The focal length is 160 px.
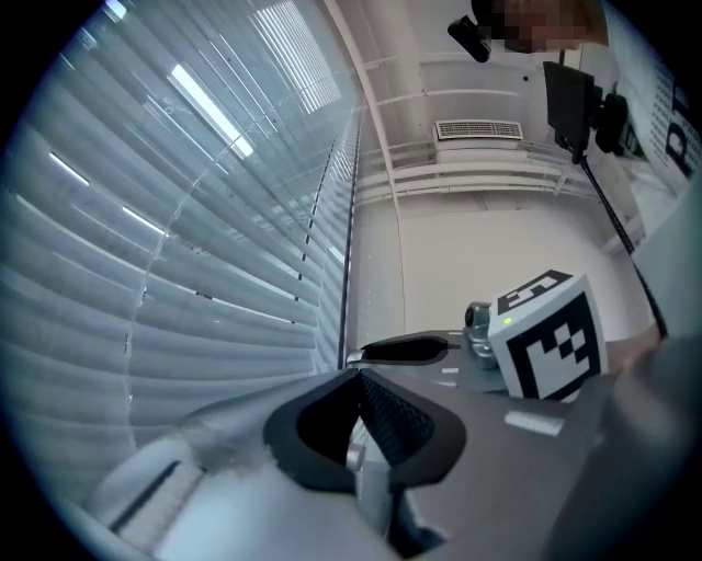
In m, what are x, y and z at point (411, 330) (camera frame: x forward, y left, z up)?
(1.217, -0.456, -0.374)

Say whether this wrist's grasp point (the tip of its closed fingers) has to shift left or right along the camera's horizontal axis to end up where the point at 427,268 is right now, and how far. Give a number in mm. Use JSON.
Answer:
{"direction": "right", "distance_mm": 636}

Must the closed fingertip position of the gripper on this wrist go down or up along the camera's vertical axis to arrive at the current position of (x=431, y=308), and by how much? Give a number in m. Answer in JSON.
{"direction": "down", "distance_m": 0.156}

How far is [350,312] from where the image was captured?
18.0 cm

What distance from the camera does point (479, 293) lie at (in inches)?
46.01

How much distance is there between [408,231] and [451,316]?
0.88m

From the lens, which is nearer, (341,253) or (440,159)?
(341,253)

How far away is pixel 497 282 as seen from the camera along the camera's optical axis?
3.768 ft

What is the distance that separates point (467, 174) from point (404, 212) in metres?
0.75

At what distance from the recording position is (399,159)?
4.948ft

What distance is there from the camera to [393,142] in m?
1.49

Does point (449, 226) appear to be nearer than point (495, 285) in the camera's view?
No

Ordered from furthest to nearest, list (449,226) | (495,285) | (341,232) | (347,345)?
1. (449,226)
2. (495,285)
3. (341,232)
4. (347,345)

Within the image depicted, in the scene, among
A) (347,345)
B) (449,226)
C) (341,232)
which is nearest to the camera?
(347,345)

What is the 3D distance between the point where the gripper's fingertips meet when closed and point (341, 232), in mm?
156

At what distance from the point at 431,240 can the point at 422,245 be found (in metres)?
0.11

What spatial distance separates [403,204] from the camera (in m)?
1.70

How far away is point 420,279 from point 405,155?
4.382ft

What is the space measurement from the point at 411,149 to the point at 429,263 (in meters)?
1.25

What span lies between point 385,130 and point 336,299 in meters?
2.07

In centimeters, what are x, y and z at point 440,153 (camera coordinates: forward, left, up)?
(119.9, -80.7, 119.0)

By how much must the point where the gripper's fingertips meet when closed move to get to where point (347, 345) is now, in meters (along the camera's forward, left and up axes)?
(0.056, 0.014, -0.013)

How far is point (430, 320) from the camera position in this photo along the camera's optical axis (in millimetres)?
1208

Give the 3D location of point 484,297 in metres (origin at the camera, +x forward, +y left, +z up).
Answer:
(1.145, -1.072, -0.125)

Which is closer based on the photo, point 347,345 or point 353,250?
point 347,345

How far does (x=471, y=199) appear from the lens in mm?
1504

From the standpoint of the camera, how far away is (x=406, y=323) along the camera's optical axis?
124.5cm
